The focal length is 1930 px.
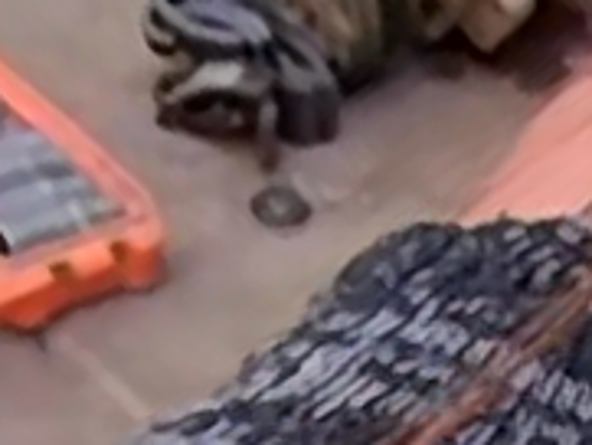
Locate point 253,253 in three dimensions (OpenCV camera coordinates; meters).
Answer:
(-0.016, 0.012, 0.752)

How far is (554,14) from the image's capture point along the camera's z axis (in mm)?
913

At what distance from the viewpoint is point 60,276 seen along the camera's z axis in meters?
0.71

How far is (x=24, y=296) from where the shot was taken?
69.6cm

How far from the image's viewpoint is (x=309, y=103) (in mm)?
807

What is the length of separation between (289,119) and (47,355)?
166 millimetres

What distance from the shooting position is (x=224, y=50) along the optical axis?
0.80 metres

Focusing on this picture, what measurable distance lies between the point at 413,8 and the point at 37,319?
26.9 cm

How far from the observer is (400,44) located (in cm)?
89.1

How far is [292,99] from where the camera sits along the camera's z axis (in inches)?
31.52

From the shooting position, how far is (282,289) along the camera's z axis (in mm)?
738

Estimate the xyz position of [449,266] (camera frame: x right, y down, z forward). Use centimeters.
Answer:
(1.5, 0.4, 19.5)

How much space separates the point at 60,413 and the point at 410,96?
254 millimetres

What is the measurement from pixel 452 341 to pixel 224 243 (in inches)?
22.51

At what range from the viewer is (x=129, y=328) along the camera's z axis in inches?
27.75

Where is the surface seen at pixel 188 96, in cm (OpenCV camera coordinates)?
(-4.5, -5.2, 80.4)
